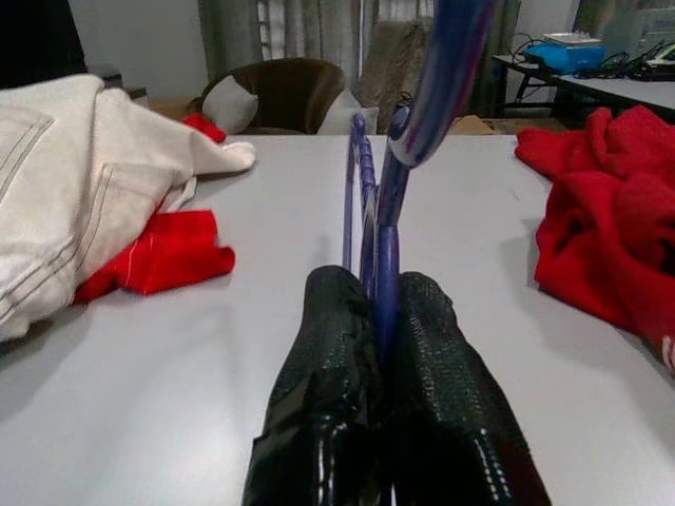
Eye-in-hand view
> Work out whether the spot at x=194, y=156 or the spot at x=123, y=314 is the more distant one. Use a full sentence.
Seen from the camera, of the spot at x=194, y=156 and the spot at x=123, y=314 the further one is the spot at x=194, y=156.
> Work out whether the spot at x=426, y=294 or the spot at x=281, y=304 is the more distant one. Use a full sentence.
Seen from the camera, of the spot at x=426, y=294 and the spot at x=281, y=304 the further one is the spot at x=281, y=304.
> Work out whether the spot at x=474, y=280 or the spot at x=666, y=259 is the more distant one. Use a full sentence.
Seen from the camera, of the spot at x=474, y=280 and the spot at x=666, y=259 the further one is the spot at x=474, y=280.
> Let me check the distance from the spot at x=426, y=294 to the spot at x=666, y=259. Report lengths in centimeters. Use a full sentence.
As the crow flies, the spot at x=426, y=294 to the spot at x=666, y=259 is 22.5 centimetres.
> I need the actual distance from the spot at x=474, y=280 to the spot at x=123, y=314, not the on-screen one. Report lengths in centimeters. Use a full sentence.
The distance separating the spot at x=474, y=280 and the spot at x=123, y=314 is roughly 23.0 centimetres.
